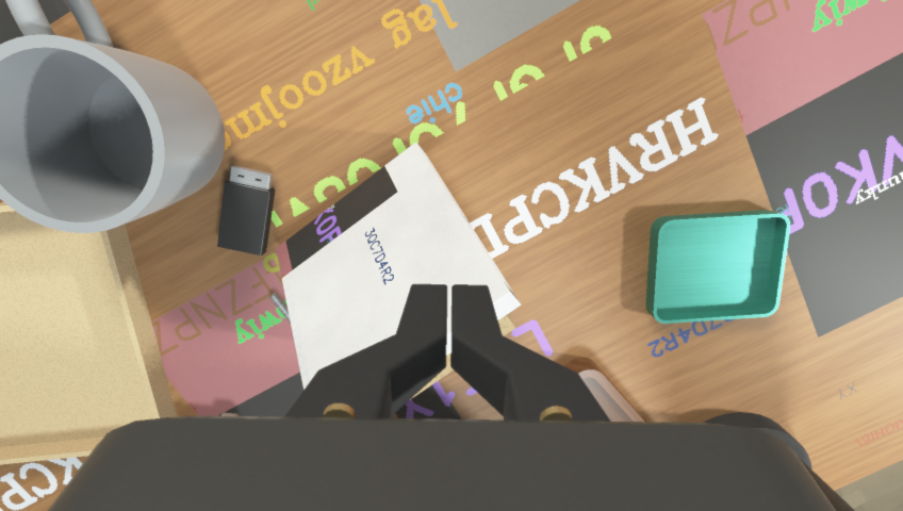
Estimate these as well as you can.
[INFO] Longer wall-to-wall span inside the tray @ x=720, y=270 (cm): 7.2 cm
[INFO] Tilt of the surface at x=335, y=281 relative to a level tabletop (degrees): 57°
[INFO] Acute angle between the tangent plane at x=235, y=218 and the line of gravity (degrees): 90°
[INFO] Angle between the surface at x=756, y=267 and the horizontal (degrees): 0°
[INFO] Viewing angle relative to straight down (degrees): 16°
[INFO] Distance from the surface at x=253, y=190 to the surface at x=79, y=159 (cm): 8.4 cm
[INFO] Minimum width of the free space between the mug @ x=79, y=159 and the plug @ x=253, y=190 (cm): 0.7 cm
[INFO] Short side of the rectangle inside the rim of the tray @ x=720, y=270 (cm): 5.9 cm
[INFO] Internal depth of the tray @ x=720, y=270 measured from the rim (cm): 0.9 cm
